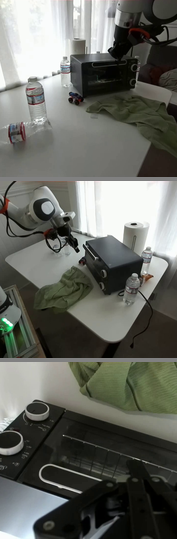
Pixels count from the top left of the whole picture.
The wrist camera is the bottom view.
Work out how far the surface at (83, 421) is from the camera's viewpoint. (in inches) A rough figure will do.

Approximately 15 in

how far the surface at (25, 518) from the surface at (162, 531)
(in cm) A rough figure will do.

Approximately 31 cm

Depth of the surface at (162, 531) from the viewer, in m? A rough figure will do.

Approximately 0.08 m

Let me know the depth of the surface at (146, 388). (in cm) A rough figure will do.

Approximately 31 cm

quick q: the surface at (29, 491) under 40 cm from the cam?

Yes

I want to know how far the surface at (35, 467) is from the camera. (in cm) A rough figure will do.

Approximately 29 cm

